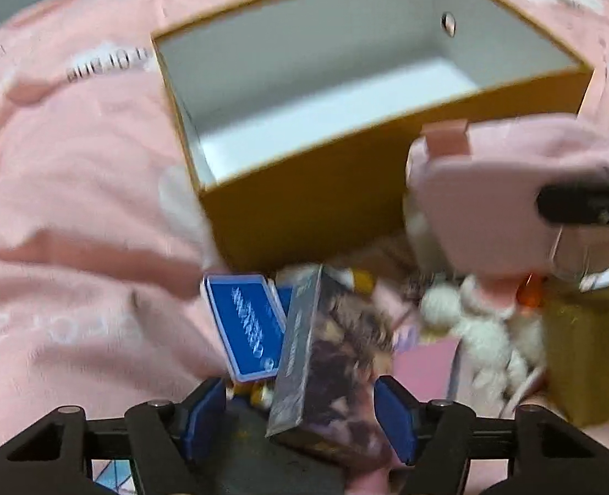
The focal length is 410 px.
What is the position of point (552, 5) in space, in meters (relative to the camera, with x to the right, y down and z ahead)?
(0.447, -0.461, 0.564)

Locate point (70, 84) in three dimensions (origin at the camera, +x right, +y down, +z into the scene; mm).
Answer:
(-284, -207, 424)

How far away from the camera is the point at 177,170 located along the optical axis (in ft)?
0.92

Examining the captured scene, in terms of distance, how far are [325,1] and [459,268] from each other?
0.28 meters

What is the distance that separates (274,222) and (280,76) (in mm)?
221

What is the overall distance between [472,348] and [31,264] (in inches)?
9.44

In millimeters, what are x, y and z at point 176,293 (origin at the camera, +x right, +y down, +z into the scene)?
(-83, 29, 262)

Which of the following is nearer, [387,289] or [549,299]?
[549,299]

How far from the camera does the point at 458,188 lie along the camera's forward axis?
18.3cm

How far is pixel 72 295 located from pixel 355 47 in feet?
1.17

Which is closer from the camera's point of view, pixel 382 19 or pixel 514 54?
pixel 514 54

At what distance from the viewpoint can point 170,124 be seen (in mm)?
316

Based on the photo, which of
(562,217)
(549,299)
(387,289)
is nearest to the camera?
(562,217)

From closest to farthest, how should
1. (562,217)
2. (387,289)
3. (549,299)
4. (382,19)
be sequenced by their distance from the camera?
(562,217), (549,299), (387,289), (382,19)

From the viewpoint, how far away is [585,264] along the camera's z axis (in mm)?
167

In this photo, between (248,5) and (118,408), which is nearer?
(118,408)

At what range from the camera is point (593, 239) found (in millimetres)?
155

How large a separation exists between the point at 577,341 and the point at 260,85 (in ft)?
1.17

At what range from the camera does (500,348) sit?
0.644 feet

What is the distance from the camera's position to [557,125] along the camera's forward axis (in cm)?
15.0

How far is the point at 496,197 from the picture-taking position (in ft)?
0.57

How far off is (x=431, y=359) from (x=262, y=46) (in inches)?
12.24

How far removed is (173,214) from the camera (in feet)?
0.85
